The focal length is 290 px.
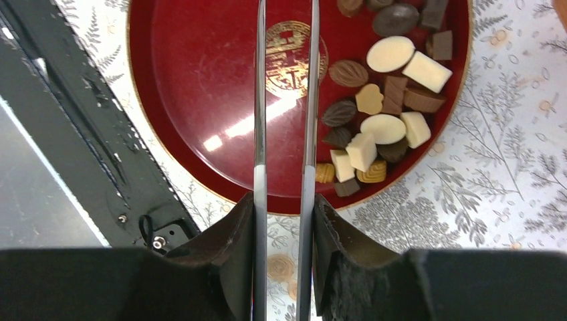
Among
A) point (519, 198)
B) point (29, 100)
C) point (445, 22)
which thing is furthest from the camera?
point (29, 100)

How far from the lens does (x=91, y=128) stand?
1.058 ft

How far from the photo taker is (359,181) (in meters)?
0.28

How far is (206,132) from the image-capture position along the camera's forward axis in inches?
12.05

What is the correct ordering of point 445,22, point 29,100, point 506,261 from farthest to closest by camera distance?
1. point 29,100
2. point 445,22
3. point 506,261

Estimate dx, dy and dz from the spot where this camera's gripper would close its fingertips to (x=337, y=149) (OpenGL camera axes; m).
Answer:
(0.052, 0.033, -0.140)

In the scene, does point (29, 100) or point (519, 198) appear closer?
point (519, 198)

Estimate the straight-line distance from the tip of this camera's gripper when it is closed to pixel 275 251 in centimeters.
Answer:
21.1

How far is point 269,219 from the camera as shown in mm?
331

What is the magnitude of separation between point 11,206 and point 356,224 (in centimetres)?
42.9

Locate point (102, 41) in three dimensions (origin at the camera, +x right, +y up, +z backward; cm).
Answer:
(-18.9, 12.5, -29.4)

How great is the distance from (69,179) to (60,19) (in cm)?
17.6

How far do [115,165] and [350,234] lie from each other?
0.33 m

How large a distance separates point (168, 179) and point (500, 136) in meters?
0.35

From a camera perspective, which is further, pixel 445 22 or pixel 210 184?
pixel 210 184

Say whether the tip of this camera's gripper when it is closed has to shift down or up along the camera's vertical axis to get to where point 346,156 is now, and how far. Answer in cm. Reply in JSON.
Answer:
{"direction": "up", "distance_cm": 2.5}

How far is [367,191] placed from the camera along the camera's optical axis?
0.920 feet

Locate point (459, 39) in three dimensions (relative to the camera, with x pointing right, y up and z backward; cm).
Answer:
(14.3, 10.3, -23.7)

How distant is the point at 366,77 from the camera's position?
0.26 metres

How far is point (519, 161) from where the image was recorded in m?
0.28

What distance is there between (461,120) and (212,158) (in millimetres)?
253

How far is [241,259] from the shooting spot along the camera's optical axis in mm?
81

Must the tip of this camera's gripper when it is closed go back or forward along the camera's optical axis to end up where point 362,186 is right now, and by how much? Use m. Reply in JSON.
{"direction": "forward", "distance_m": 0.135}

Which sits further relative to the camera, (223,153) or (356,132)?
(223,153)

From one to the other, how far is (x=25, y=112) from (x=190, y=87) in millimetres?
200

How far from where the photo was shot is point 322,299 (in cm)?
8.3

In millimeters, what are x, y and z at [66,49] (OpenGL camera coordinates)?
(-231, 120, -300)
